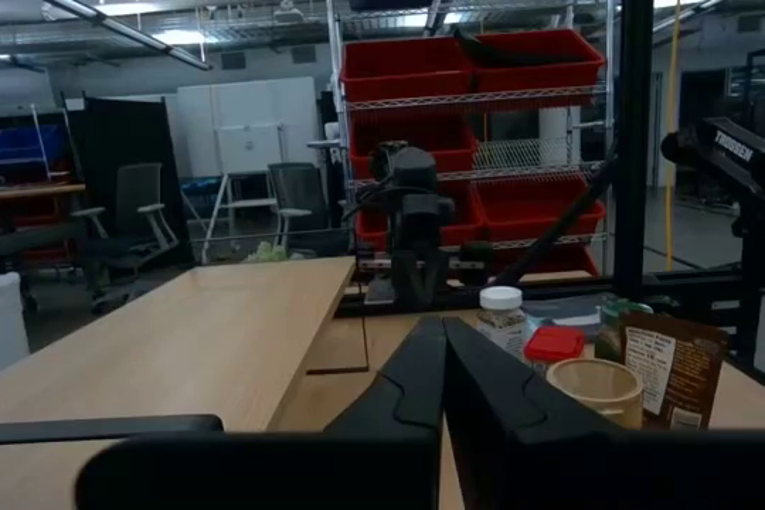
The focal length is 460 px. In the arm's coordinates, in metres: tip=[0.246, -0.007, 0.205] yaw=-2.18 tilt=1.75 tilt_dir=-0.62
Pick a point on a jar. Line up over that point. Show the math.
Jar: at (502, 318)
Spot straight below the gripper: below the image
Error right in the image: about 0.083 m
Error up in the image: about 0.362 m
Image right, in the arm's axes = (cos(yaw), sin(yaw)) = (cos(-2.18), sin(-2.18)) = (-0.572, -0.820)
Image up, in the arm's axes = (-sin(yaw), cos(yaw)) = (0.820, -0.572)
Move = error right * image right + error up * image up = 0.083 * (-0.572, -0.820) + 0.362 * (0.820, -0.572) = (0.249, -0.275) m
New position = tip + move = (0.246, -0.007) + (0.249, -0.275) = (0.495, -0.282) m
Distance to move = sqrt(0.249^2 + (-0.275)^2) = 0.371 m
Lined up already (within 0.02 m)? 0.371 >= 0.02, so no
